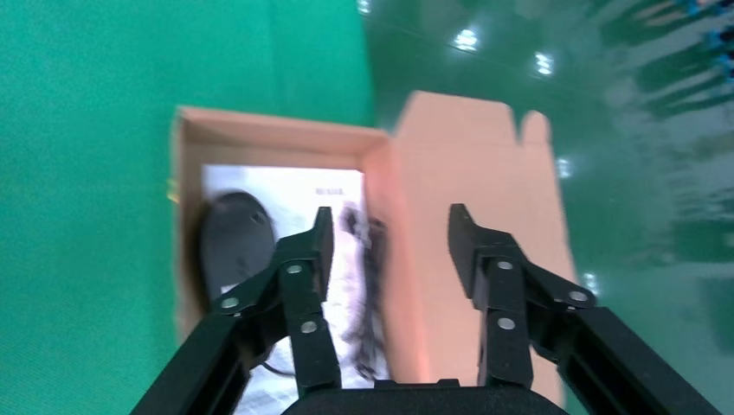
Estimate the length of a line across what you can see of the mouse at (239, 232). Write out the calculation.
Actual span ≈ 5.9 cm
Edge pixels: (197, 259), (269, 215)
Span in pixels = sqrt((269 - 197)^2 + (259 - 215)^2) = 84 px
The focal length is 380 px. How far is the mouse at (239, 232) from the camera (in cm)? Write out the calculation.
Distance from the camera = focal length * actual span / span in pixels = 380 * 5.9 / 84 = 26.7 cm
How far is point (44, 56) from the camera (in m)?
0.250
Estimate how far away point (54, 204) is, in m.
0.234
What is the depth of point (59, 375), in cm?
21.7
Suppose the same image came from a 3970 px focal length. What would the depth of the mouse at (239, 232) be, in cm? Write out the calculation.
Distance from the camera = focal length * actual span / span in pixels = 3970 * 5.9 / 84 = 278.8 cm
